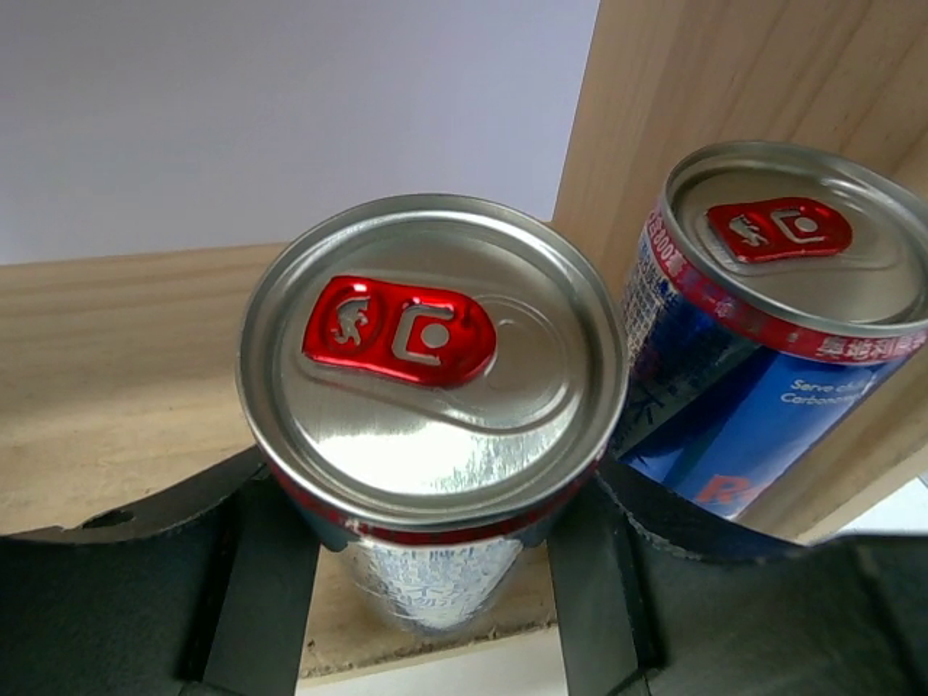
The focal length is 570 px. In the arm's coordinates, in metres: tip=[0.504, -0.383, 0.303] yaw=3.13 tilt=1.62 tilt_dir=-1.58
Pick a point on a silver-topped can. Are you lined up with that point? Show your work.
Silver-topped can: pixel (432, 366)
Going straight down, the gripper lands at: (439, 419)
Gap right in the image ≈ -0.003 m
Gap up in the image ≈ -0.032 m (measured in the arm's xy plane; from this camera angle, the point appears above the landing spot)
Image right, in the arm's axes = (cos(yaw), sin(yaw)) = (cos(3.13), sin(3.13)) = (-1.000, 0.012)
Image up, in the arm's axes = (-sin(yaw), cos(yaw)) = (-0.012, -1.000)
Move = gap right × image right + gap up × image up = -0.003 × (-1.000, 0.012) + (-0.032) × (-0.012, -1.000) = (0.003, 0.032) m
Target = tip + move = (0.504, -0.383) + (0.003, 0.032) = (0.507, -0.351) m
Distance to move = √(0.003² + 0.032²) = 0.032 m
Lined up (within 0.02 m)? 0.032 ≥ 0.02, so no
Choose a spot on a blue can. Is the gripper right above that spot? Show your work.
Blue can: pixel (775, 303)
Going straight down, the gripper lands at: (439, 419)
Gap right in the image ≈ 0.047 m
Gap up in the image ≈ -0.024 m (measured in the arm's xy plane; from this camera angle, the point appears above the landing spot)
Image right, in the arm's axes = (cos(yaw), sin(yaw)) = (cos(3.13), sin(3.13)) = (-1.000, 0.012)
Image up, in the arm's axes = (-sin(yaw), cos(yaw)) = (-0.012, -1.000)
Move = gap right × image right + gap up × image up = 0.047 × (-1.000, 0.012) + (-0.024) × (-0.012, -1.000) = (-0.047, 0.025) m
Target = tip + move = (0.504, -0.383) + (-0.047, 0.025) = (0.457, -0.358) m
Distance to move = √((-0.047)² + 0.025²) = 0.053 m
Lined up (within 0.02 m)? 0.053 ≥ 0.02, so no
